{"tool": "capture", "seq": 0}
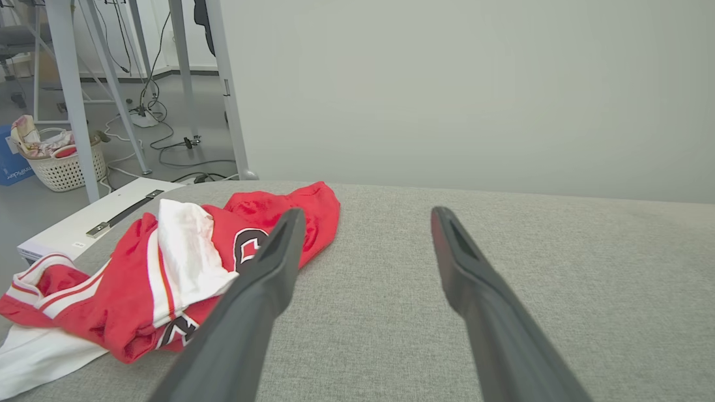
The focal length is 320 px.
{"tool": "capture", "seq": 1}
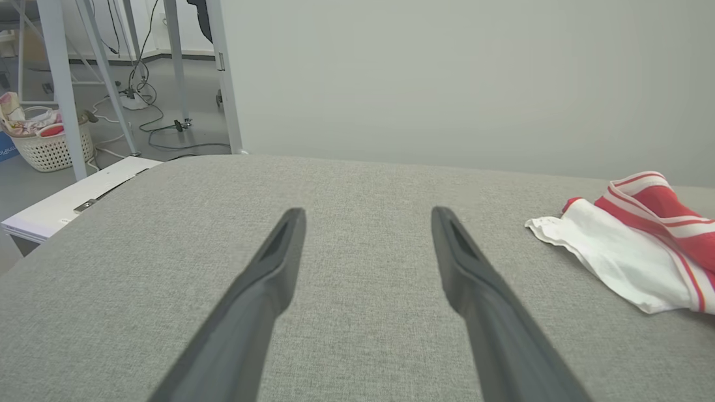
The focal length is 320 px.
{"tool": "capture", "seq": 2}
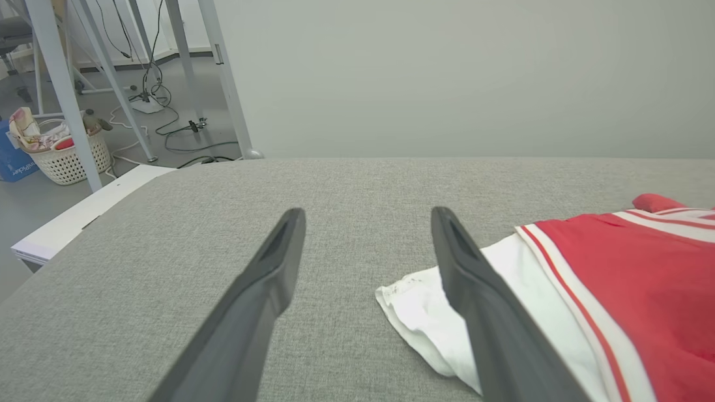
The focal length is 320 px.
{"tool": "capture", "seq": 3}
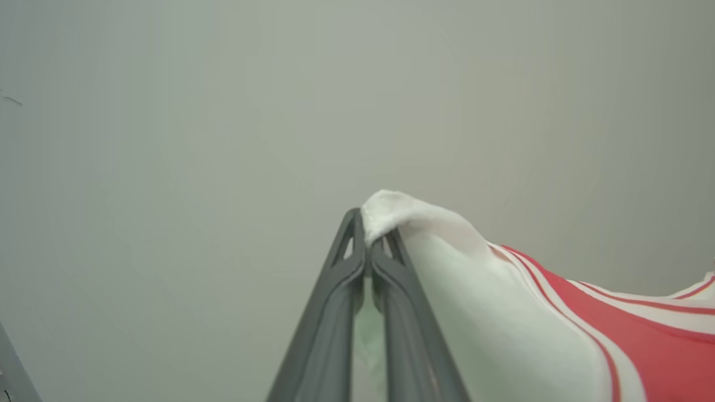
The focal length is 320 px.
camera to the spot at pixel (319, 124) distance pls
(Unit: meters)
Around 0.379 metres
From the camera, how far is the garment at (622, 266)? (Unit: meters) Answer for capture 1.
Around 0.263 metres
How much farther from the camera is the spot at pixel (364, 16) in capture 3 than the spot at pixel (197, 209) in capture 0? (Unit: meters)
0.063 metres
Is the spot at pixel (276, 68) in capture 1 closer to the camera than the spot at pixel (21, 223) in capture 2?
Yes
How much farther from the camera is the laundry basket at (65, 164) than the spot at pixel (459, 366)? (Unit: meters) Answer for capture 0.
Around 0.848 metres
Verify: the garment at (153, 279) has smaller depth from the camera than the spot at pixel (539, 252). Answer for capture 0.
Yes
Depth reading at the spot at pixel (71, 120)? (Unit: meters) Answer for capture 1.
Around 0.852 metres
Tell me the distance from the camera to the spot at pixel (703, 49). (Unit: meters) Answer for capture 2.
Around 0.441 metres
